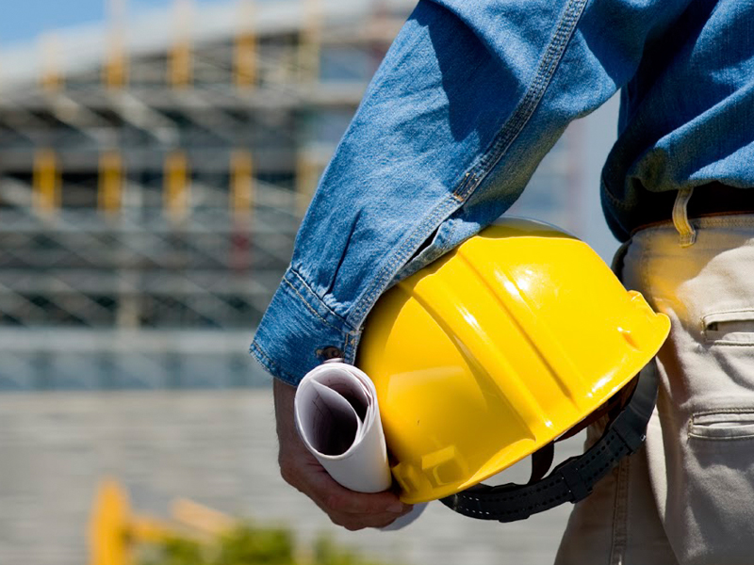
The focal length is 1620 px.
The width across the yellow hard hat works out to twenty-one centimetres.
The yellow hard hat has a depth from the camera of one hundred nineteen centimetres.
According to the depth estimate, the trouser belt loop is one hundred twenty-four centimetres from the camera.
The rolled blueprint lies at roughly one hundred twenty-six centimetres from the camera.
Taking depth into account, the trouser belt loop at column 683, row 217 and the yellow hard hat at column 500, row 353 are eighteen centimetres apart.
